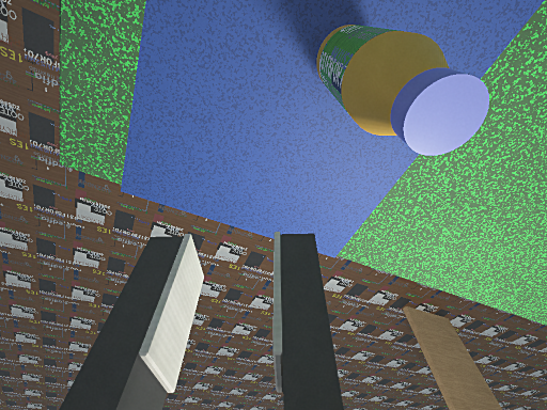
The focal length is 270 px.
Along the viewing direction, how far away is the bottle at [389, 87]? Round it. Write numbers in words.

Eleven centimetres

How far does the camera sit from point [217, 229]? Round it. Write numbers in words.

One hundred twenty-seven centimetres

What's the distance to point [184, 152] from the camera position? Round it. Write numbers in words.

Twenty-seven centimetres

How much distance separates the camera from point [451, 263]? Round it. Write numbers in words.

Thirty-seven centimetres

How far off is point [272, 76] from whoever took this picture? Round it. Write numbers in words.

Twenty-three centimetres

